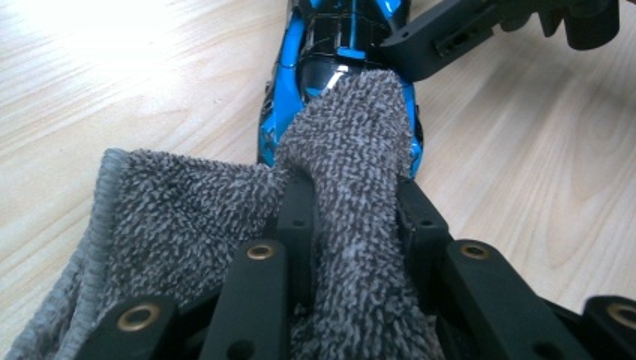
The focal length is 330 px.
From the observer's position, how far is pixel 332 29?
14.4 cm

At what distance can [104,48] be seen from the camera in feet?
0.553

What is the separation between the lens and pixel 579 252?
0.473ft

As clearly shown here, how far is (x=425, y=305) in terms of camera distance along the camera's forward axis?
77 mm

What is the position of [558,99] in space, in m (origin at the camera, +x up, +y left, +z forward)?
(0.049, -0.146, 0.197)

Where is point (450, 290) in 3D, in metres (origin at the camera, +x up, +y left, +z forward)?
(-0.023, -0.027, 0.067)

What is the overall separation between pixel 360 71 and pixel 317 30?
33 mm

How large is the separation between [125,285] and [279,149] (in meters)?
0.058

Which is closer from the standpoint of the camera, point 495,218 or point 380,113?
point 380,113

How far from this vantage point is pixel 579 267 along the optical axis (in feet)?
0.461

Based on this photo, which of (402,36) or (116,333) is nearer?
(116,333)

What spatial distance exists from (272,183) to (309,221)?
0.087 feet

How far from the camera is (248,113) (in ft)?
0.523

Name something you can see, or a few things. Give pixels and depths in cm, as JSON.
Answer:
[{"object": "car", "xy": [338, 38], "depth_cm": 13.6}, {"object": "folded grey terry cloth", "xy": [353, 141], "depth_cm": 9.0}]

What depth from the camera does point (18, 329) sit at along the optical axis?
0.282 ft

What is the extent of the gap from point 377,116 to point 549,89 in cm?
16.9

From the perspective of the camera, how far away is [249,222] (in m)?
0.098
